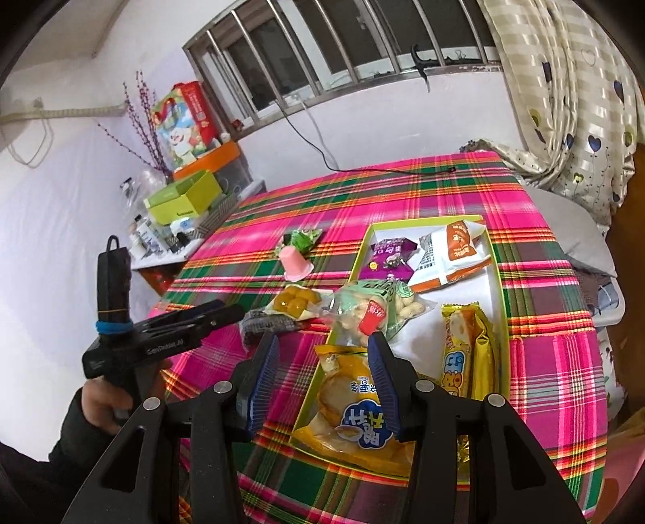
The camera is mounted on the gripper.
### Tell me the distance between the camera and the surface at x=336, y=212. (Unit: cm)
Around 46.3cm

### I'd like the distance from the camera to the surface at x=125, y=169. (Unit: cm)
Around 93.6cm

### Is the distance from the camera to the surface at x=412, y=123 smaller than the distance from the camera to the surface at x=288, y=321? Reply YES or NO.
NO

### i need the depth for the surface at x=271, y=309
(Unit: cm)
Around 29.8cm

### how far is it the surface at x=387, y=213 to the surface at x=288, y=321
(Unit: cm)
Around 24.2cm

